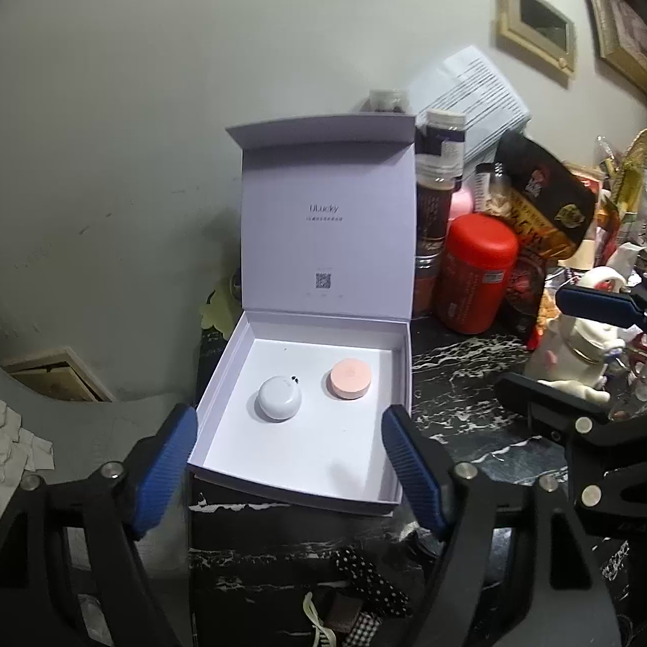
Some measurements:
### Were this image turned on its side clockwise, would the round pink disc be shown below or above the red canister?
Above

### If this photo were mirrored left-to-right, would the red canister appear on the left or right of the round pink disc?
Left

